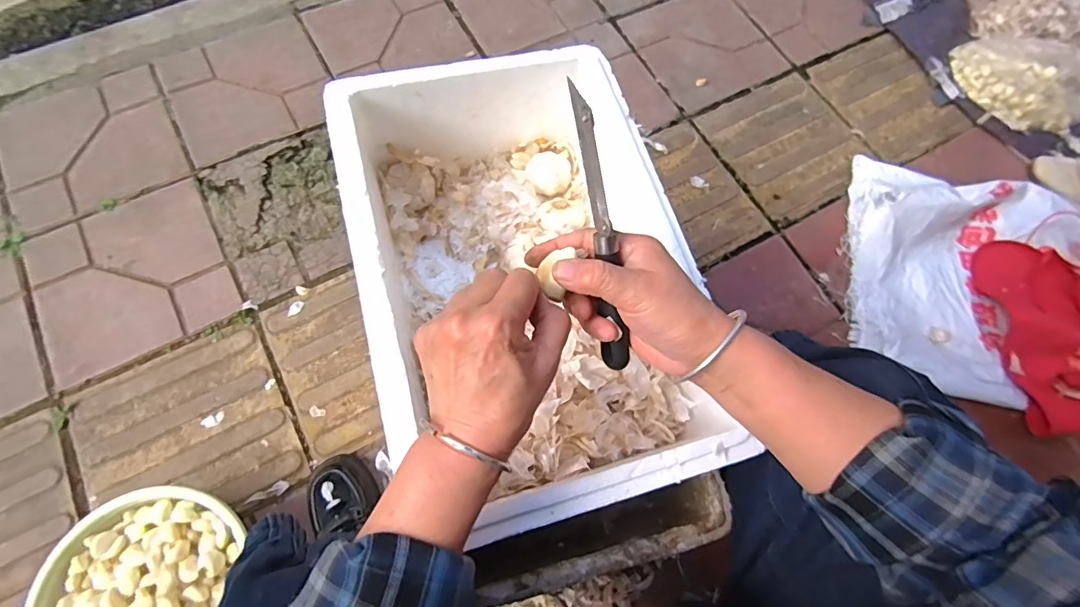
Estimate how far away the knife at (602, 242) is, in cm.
30.5
